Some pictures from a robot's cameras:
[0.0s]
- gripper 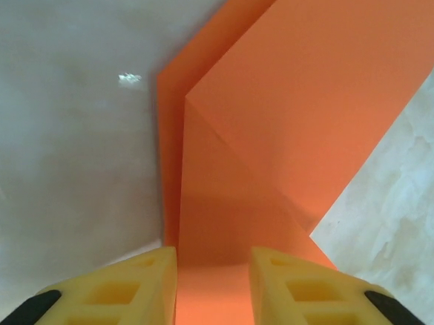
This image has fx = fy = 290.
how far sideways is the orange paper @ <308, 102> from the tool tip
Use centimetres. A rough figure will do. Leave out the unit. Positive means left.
-3
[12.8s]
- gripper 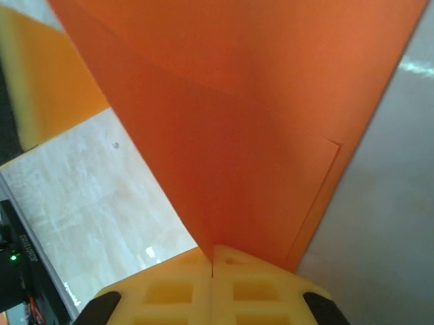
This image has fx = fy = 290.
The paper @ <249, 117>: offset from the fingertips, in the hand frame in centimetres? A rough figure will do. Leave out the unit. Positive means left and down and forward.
-1, -5, +1
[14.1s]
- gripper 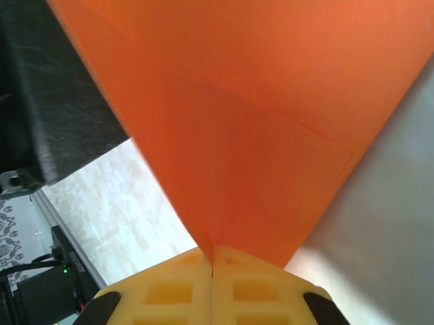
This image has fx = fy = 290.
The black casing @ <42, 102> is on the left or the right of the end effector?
left
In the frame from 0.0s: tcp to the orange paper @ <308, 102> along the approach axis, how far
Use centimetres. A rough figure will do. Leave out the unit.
3
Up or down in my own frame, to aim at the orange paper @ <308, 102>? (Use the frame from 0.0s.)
up
